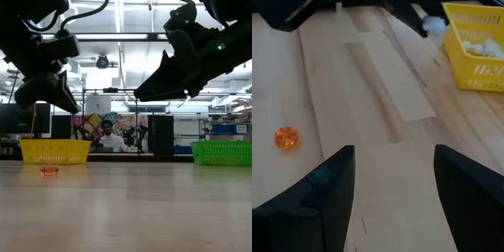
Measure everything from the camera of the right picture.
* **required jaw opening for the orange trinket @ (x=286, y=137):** 2.2 centimetres
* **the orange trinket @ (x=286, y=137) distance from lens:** 25.2 centimetres
